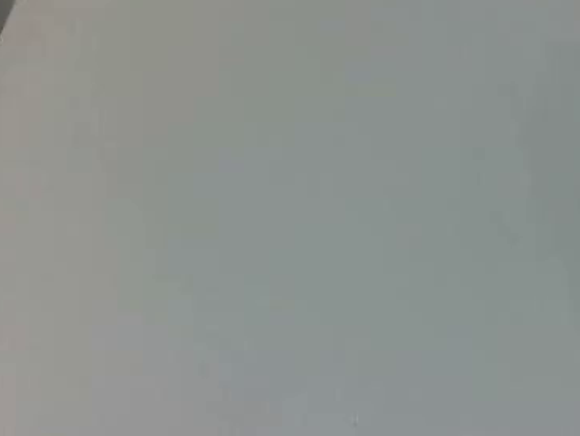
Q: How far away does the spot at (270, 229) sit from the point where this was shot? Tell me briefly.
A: About 21.2 inches.
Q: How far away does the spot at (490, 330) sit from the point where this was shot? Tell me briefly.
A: About 18.5 inches.
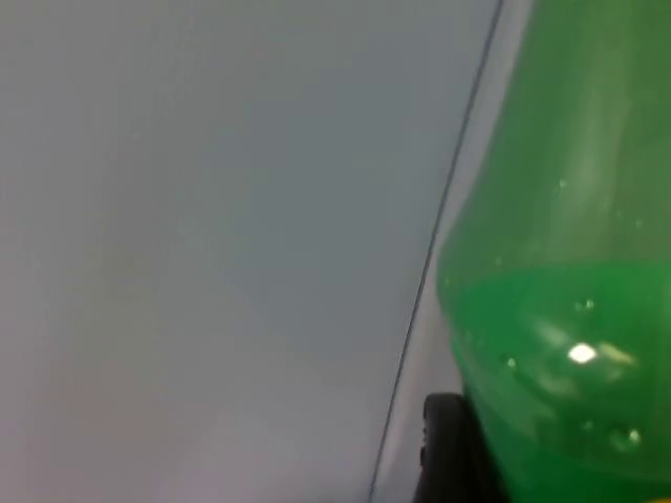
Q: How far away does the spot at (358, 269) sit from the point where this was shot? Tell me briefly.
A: About 13.7 inches.
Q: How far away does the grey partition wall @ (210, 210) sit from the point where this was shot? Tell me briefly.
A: About 11.5 inches.
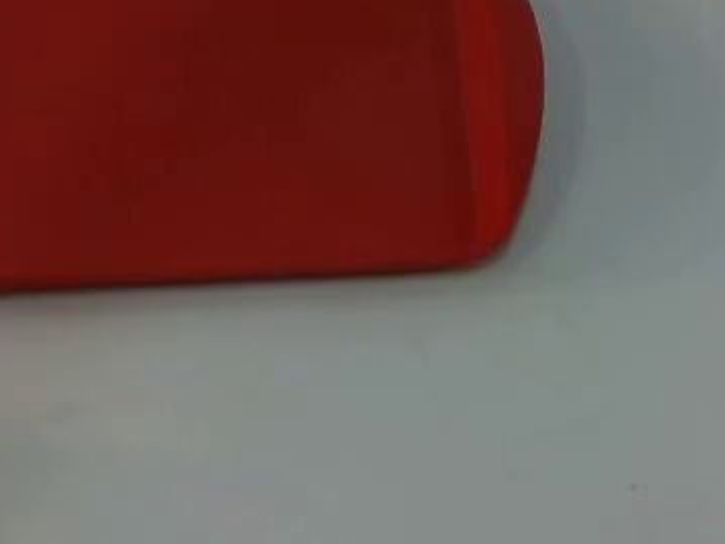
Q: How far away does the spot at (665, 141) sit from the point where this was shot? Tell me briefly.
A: About 22.8 inches.
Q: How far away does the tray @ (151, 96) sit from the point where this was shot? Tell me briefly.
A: About 24.5 inches.
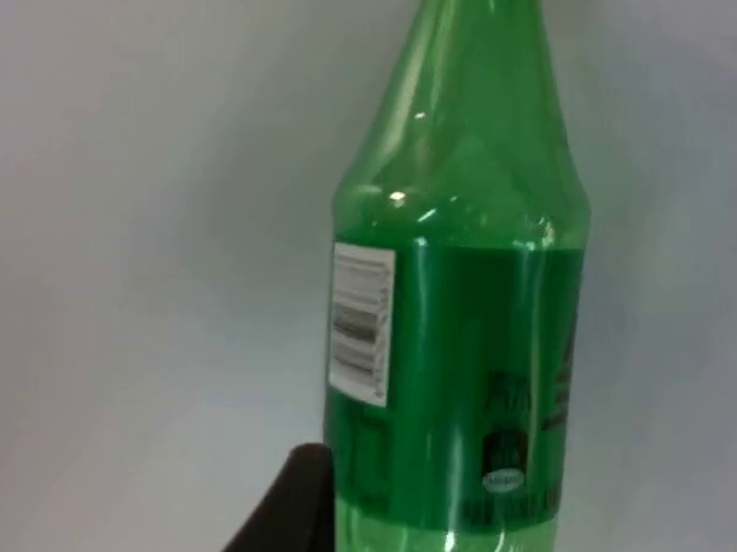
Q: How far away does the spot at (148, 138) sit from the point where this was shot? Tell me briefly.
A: About 8.4 inches.
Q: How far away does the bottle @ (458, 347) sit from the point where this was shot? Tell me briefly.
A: About 6.2 inches.
